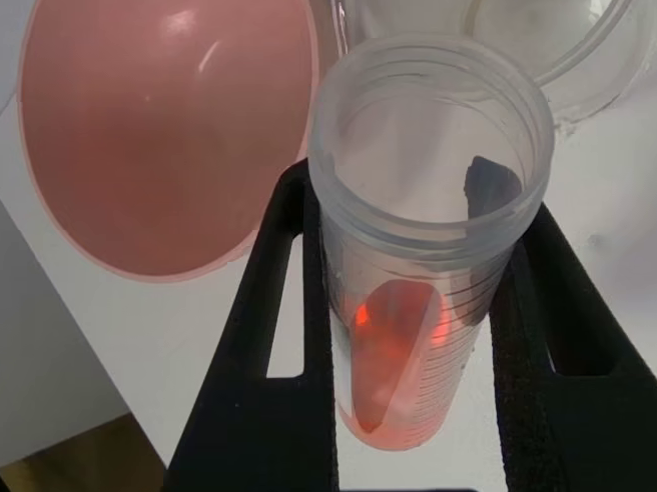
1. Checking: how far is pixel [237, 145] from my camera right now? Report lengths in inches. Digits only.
12.2
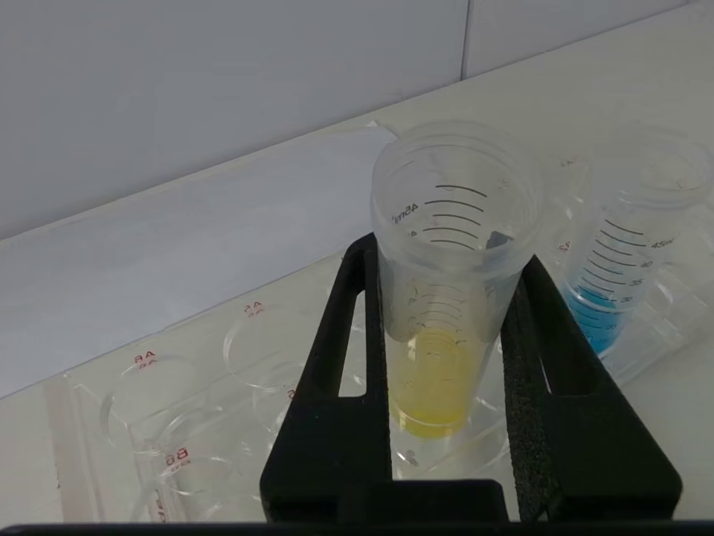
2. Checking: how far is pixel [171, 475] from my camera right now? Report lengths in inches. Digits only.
8.0
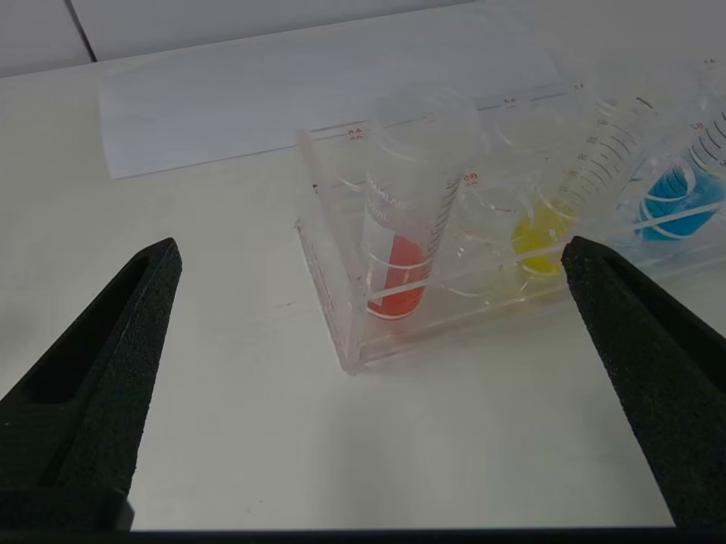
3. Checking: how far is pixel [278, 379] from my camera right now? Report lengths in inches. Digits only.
8.8
